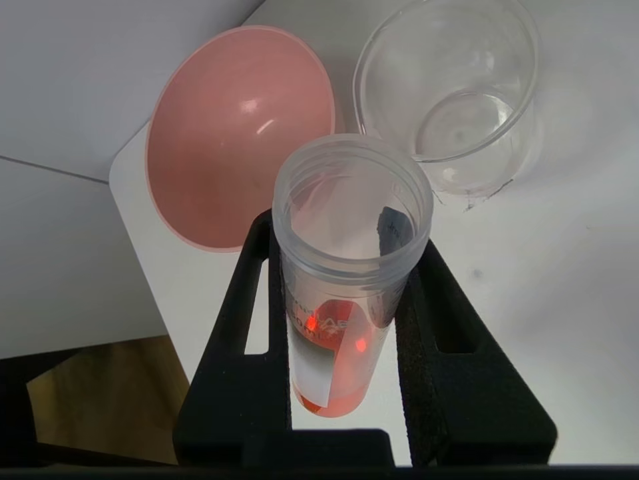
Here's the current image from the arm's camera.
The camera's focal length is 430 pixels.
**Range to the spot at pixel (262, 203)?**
Roughly 34.4 cm from the viewpoint.

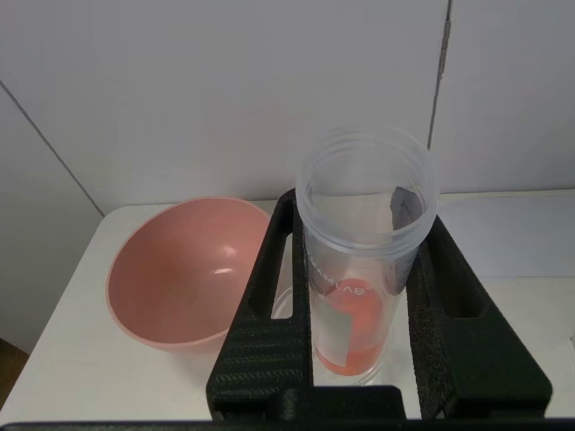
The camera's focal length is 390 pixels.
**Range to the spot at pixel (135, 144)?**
Roughly 42.4 cm from the viewpoint.

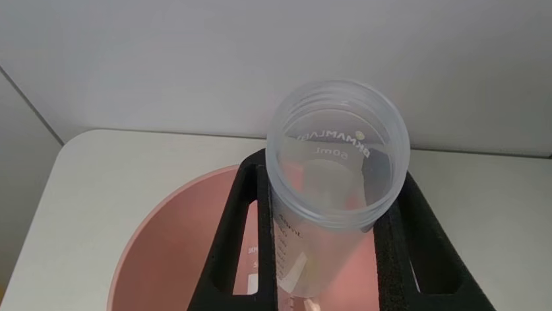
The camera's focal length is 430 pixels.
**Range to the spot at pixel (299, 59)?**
Roughly 26.3 cm from the viewpoint.

